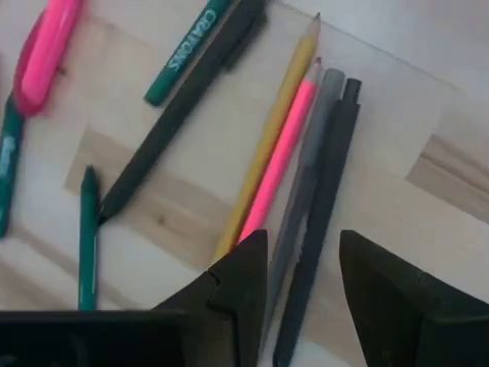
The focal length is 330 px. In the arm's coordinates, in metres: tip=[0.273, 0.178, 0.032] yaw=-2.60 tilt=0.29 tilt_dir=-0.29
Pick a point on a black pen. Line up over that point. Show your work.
Black pen: at (321, 209)
Where the gripper would land: (315, 214)
Offset right in the image ≈ 0.003 m
Offset up in the image ≈ 0.003 m
Image right, in the arm's axes = (cos(yaw), sin(yaw)) = (cos(-2.60), sin(-2.60)) = (-0.857, -0.516)
Image up, in the arm's axes = (-sin(yaw), cos(yaw)) = (0.516, -0.857)
Move = offset right * image right + offset up * image up = 0.003 * (-0.857, -0.516) + 0.003 * (0.516, -0.857) = (-0.001, -0.004) m
Target = tip + move = (0.273, 0.178) + (-0.001, -0.004) = (0.272, 0.174) m
Length of the move = sqrt((-0.001)^2 + (-0.004)^2) = 0.004 m
Lined up before the move (within 0.02 m)? 0.004 < 0.02, so yes
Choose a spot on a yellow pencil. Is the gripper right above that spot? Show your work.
Yellow pencil: at (270, 133)
Where the gripper would land: (315, 214)
Offset right in the image ≈ -0.022 m
Offset up in the image ≈ 0.037 m
Image right, in the arm's axes = (cos(yaw), sin(yaw)) = (cos(-2.60), sin(-2.60)) = (-0.857, -0.516)
Image up, in the arm's axes = (-sin(yaw), cos(yaw)) = (0.516, -0.857)
Move = offset right * image right + offset up * image up = -0.022 * (-0.857, -0.516) + 0.037 * (0.516, -0.857) = (0.038, -0.020) m
Target = tip + move = (0.273, 0.178) + (0.038, -0.020) = (0.311, 0.158) m
Length of the move = sqrt(0.038^2 + (-0.020)^2) = 0.043 m
Lined up (within 0.02 m)? 0.043 >= 0.02, so no
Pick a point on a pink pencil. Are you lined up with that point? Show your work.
Pink pencil: at (277, 163)
Where the gripper would land: (315, 214)
Offset right in the image ≈ -0.017 m
Offset up in the image ≈ 0.023 m
Image right, in the arm's axes = (cos(yaw), sin(yaw)) = (cos(-2.60), sin(-2.60)) = (-0.857, -0.516)
Image up, in the arm's axes = (-sin(yaw), cos(yaw)) = (0.516, -0.857)
Move = offset right * image right + offset up * image up = -0.017 * (-0.857, -0.516) + 0.023 * (0.516, -0.857) = (0.026, -0.011) m
Target = tip + move = (0.273, 0.178) + (0.026, -0.011) = (0.299, 0.167) m
Length of the move = sqrt(0.026^2 + (-0.011)^2) = 0.028 m
Lined up (within 0.02 m)? 0.028 >= 0.02, so no
